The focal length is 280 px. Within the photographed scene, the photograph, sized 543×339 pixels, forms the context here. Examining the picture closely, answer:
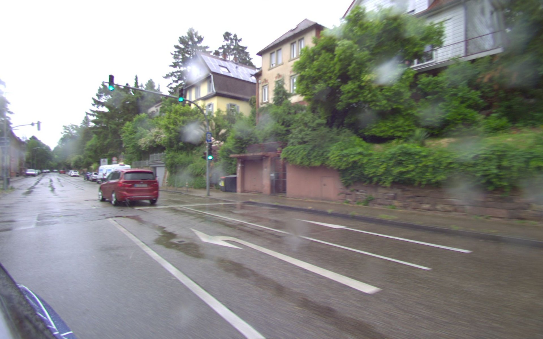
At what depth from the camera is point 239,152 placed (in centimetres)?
1933

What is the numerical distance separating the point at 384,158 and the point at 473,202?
119 inches

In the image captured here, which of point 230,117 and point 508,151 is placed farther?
point 230,117

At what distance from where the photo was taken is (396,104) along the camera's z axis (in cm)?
1340

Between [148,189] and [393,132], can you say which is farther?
[393,132]

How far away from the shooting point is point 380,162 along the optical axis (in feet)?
34.8

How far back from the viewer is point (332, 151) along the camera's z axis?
1225 centimetres

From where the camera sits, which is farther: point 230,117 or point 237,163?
point 230,117

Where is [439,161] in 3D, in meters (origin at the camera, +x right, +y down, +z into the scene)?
(5.55, -0.22, 9.11)

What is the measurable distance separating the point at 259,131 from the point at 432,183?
12339mm

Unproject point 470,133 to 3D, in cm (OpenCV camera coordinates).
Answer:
(876, -149, 1215)

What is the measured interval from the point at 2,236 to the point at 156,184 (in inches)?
225

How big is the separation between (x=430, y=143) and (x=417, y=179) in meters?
3.22

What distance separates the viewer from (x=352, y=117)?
14897mm

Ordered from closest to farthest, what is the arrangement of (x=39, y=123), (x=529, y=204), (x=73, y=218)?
1. (x=529, y=204)
2. (x=73, y=218)
3. (x=39, y=123)

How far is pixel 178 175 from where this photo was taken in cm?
2701

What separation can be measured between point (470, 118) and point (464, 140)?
1.57 meters

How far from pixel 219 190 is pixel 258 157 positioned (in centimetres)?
624

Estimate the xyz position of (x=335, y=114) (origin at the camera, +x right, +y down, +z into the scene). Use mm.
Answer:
(4639, -3559, 19146)

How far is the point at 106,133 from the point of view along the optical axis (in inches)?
1915

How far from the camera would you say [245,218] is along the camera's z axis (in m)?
18.4

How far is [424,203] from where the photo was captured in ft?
31.7

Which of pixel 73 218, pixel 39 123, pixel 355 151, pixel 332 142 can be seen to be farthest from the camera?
pixel 39 123
